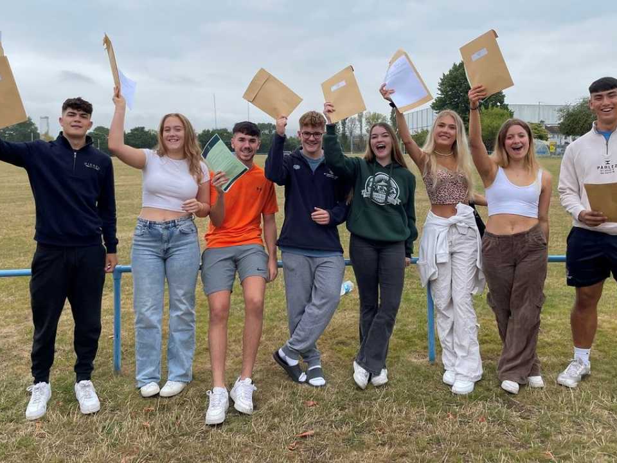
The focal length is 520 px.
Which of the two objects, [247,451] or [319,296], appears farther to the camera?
[319,296]

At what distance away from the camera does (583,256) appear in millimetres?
3762

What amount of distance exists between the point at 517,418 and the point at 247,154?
2.66 meters

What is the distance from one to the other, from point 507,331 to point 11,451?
3462 mm

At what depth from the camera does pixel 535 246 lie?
3761 mm

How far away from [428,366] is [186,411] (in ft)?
6.60

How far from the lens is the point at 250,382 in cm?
377

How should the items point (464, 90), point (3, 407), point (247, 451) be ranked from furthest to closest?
point (464, 90)
point (3, 407)
point (247, 451)

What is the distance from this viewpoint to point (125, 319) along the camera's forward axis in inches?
238

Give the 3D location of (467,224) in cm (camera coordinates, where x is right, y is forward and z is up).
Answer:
(122, 396, 5)

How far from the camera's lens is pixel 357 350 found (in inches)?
194

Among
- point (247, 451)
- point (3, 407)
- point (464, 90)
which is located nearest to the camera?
point (247, 451)

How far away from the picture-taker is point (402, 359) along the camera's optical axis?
4.60 metres

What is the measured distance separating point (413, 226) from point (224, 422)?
1.99m

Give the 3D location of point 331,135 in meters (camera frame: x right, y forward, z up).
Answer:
(0.16, 3.71, 0.68)

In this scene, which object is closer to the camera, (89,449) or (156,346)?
(89,449)

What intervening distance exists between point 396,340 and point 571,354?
61.8 inches

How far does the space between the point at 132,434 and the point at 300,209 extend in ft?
6.19

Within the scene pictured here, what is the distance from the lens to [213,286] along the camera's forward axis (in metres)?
3.86

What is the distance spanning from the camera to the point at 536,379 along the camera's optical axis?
3897 mm

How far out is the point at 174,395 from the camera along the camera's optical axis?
3.88 m

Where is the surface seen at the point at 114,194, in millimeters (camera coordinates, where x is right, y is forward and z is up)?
(-1392, 3778, 265)
